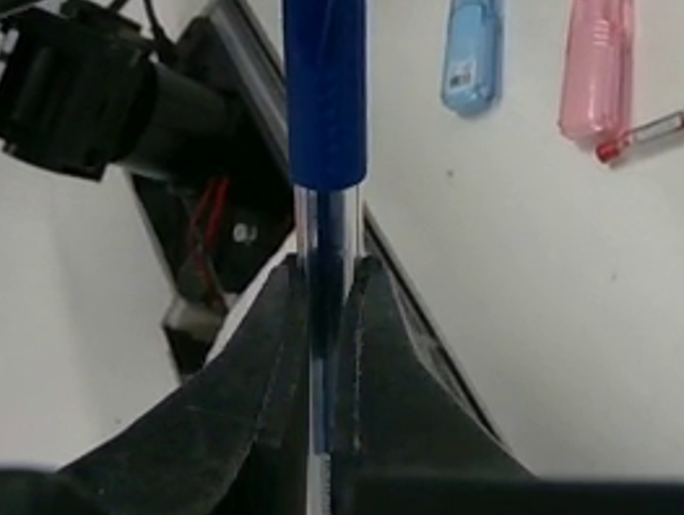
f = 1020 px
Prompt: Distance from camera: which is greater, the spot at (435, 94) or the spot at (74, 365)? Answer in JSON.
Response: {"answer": "spot at (74, 365)"}

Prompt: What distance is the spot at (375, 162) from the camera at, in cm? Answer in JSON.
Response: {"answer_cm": 50.5}

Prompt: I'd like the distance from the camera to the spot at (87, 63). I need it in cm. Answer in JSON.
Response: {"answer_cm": 50.0}

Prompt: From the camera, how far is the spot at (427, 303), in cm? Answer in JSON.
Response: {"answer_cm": 45.6}

